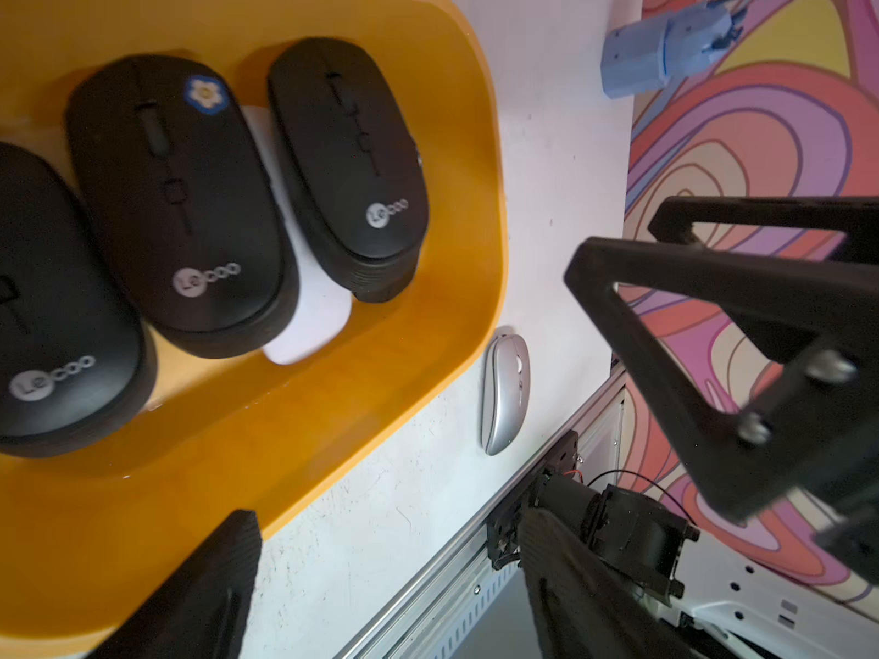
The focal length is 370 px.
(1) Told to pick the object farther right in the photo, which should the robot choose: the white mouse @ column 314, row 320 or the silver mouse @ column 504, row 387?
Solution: The silver mouse
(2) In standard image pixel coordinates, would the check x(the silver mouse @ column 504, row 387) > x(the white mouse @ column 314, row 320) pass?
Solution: Yes
